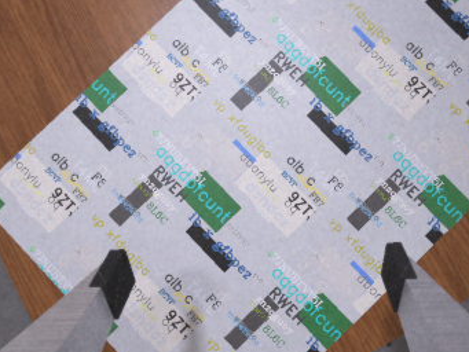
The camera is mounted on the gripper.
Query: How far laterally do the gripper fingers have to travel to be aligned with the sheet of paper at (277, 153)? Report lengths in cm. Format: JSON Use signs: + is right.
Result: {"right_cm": 0.8}
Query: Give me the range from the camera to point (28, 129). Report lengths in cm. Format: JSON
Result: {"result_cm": 21.3}
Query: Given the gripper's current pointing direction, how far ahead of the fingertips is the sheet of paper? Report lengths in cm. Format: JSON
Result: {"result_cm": 8.5}
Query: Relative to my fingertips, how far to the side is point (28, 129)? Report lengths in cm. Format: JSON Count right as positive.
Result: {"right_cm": -14.1}
